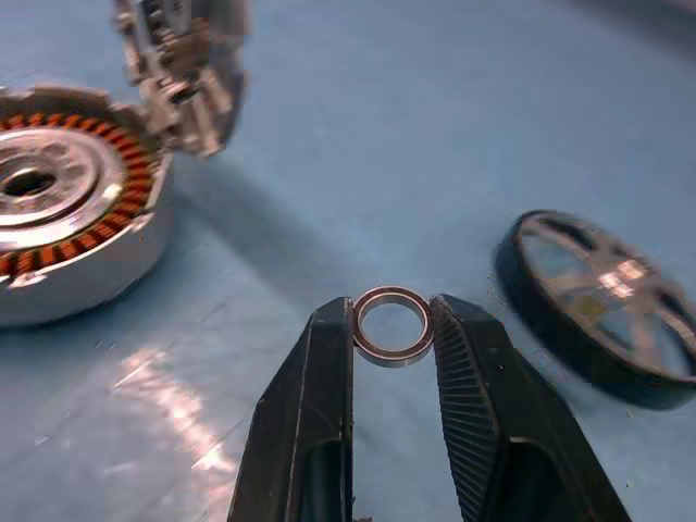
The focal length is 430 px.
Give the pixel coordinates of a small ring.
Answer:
(392, 324)

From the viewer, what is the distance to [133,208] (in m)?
0.15

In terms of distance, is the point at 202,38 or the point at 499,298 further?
the point at 499,298

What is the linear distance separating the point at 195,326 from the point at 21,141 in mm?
94

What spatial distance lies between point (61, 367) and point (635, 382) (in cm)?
20.3

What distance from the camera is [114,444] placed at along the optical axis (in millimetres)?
126

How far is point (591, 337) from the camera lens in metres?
0.16

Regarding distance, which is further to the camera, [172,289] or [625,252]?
[625,252]

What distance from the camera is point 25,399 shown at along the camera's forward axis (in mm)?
130

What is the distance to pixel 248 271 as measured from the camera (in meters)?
0.17

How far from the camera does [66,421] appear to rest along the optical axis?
128 millimetres

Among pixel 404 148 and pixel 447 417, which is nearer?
pixel 447 417

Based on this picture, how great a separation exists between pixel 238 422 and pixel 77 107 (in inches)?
5.48

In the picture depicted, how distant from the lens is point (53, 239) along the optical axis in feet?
0.45

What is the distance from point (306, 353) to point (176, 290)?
0.10 m

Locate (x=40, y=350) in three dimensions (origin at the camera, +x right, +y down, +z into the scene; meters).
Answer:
(-0.100, 0.029, 0.140)

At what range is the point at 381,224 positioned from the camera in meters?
0.19

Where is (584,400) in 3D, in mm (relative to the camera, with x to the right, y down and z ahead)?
(93, 54, 165)
